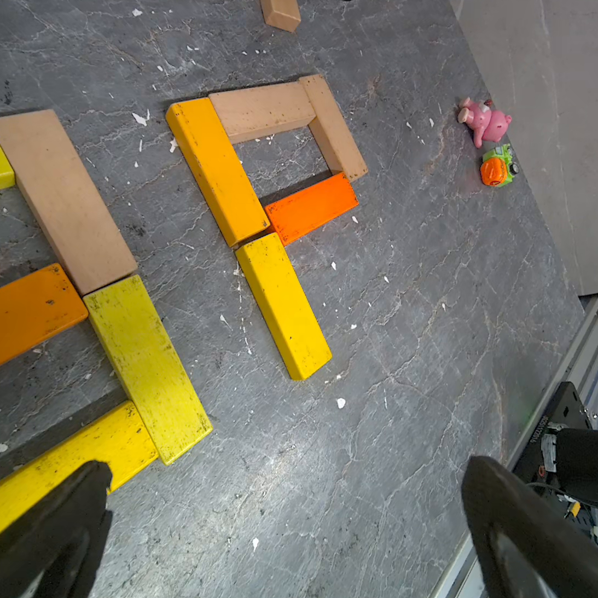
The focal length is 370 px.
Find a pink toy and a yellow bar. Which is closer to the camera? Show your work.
Pink toy: at (488, 123), depth: about 45.6 cm
Yellow bar: at (123, 317), depth: about 18.6 cm
Compare the depths: 18.6 < 45.6
Closer: yellow bar
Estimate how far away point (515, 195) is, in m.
0.502
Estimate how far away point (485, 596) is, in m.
0.300
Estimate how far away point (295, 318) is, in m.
0.243
